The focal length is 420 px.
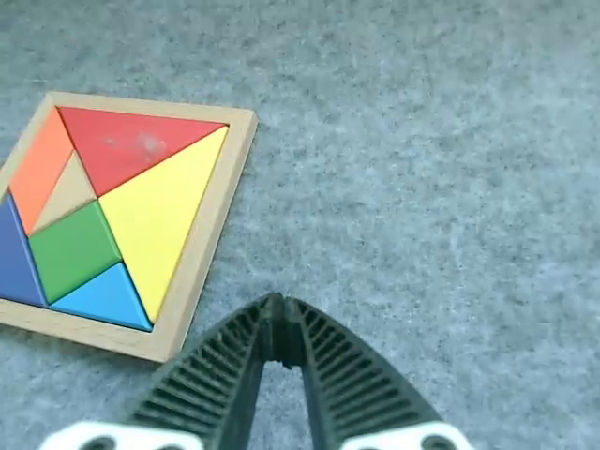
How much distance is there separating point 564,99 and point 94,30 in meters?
0.267

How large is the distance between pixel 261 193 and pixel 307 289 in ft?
0.169

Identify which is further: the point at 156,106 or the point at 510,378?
the point at 156,106

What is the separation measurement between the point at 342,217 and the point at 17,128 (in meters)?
0.189

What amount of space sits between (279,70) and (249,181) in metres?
0.069

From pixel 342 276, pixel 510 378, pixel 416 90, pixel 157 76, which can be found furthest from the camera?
pixel 157 76

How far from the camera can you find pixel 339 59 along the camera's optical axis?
22.4 centimetres

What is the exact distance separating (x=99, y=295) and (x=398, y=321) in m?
0.120

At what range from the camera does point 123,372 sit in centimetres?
16.7

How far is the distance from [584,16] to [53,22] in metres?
0.312

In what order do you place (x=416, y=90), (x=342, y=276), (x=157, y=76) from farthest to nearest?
1. (x=157, y=76)
2. (x=416, y=90)
3. (x=342, y=276)

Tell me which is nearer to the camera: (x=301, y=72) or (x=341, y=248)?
(x=341, y=248)

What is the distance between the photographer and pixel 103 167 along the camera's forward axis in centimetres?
20.1

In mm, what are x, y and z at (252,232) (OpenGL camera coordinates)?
(-26, -3, -186)

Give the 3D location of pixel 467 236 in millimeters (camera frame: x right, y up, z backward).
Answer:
(64, -5, -172)

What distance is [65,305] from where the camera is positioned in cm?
17.3

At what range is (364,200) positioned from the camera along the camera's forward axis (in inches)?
7.31

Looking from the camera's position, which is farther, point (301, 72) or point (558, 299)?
point (301, 72)

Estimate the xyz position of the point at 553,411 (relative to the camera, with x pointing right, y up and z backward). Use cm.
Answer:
(8.2, -6.3, -14.3)

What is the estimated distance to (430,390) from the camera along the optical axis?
15.0 cm

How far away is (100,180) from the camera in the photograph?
0.198 metres

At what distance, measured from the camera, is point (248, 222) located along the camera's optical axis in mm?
189

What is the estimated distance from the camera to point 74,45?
0.258 metres
